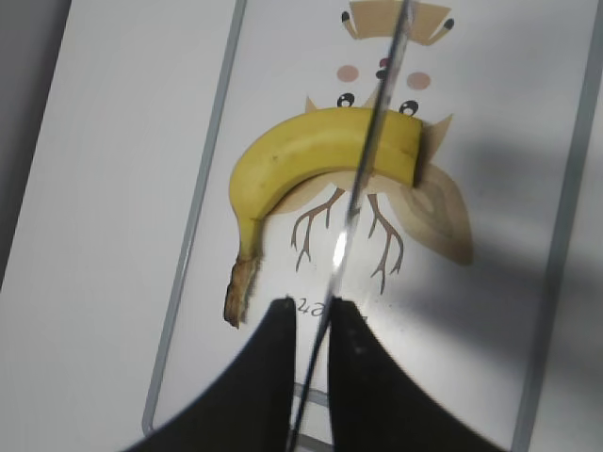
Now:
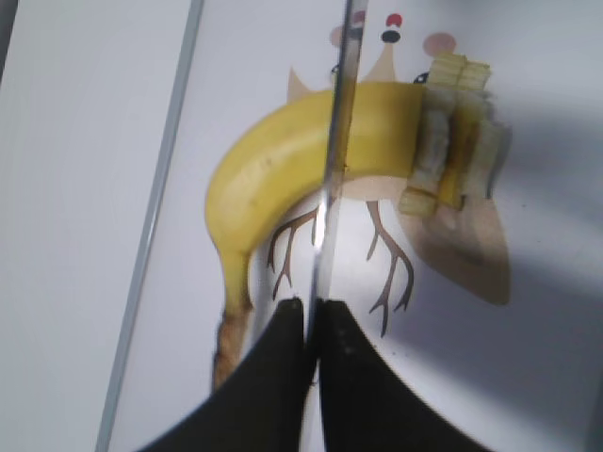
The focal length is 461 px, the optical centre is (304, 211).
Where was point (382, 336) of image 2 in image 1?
[381, 293]
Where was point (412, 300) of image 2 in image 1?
[403, 266]
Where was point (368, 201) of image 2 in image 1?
[369, 194]
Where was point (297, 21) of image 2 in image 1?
[311, 61]
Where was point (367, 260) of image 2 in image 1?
[369, 237]
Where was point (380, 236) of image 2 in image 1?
[378, 220]
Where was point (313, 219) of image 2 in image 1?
[326, 210]
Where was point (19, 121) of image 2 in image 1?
[74, 137]
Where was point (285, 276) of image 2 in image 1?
[305, 252]
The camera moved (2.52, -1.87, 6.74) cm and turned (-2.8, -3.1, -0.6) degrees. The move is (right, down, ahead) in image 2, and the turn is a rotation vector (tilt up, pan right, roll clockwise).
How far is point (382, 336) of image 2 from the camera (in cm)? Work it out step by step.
Same point in image 1: (381, 293)
Lens distortion: small
Without the rotation = (381, 293) rotated by (2.8, 3.1, 0.6) degrees = (405, 272)
Parallax in y = 272 − 336 = -64 px
Pixels from centre = 272 − 211 = 61 px
Depth = (focal length × move down − pixels from centre × move ahead) ÷ parallax = (461 × (-1.87) − 61 × 6.74) ÷ (-64) = (-862.07 − 411.14) ÷ (-64) = -1273.21 ÷ (-64) = 19.9 cm
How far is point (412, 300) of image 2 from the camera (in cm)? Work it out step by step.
Same point in image 1: (403, 266)
Lens distortion: small
Without the rotation = (403, 266) rotated by (2.8, 3.1, 0.6) degrees = (428, 245)
Parallax in y = 245 − 300 = -55 px
Pixels from centre = 245 − 211 = 34 px
Depth = (focal length × move down − pixels from centre × move ahead) ÷ parallax = (461 × (-1.87) − 34 × 6.74) ÷ (-55) = (-862.07 − 229.16) ÷ (-55) = -1091.23 ÷ (-55) = 19.8 cm
